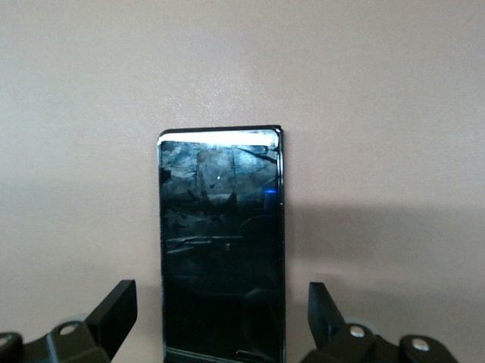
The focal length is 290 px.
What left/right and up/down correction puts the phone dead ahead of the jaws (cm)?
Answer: 0.2 centimeters left and 2.5 centimeters up
